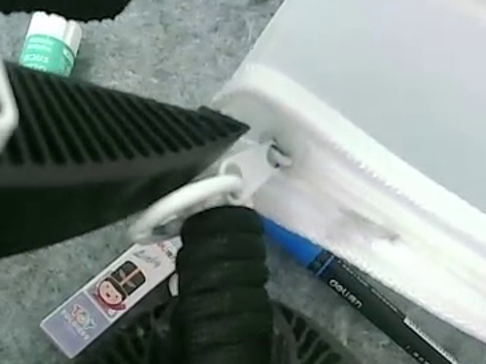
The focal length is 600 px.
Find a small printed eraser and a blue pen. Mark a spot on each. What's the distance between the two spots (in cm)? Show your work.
Small printed eraser: at (127, 280), depth ≈ 21.9 cm
Blue pen: at (340, 276), depth ≈ 23.7 cm
Gap across the image ≈ 8.0 cm
Depth gap = 23.7 − 21.9 = 1.8 cm
Total distance = √(gap across the image² + depth gap²) = √(8.0² + 1.8²) = 8.2 cm
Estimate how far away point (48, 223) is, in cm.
8.6
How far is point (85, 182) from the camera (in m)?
0.086
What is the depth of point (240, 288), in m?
0.119
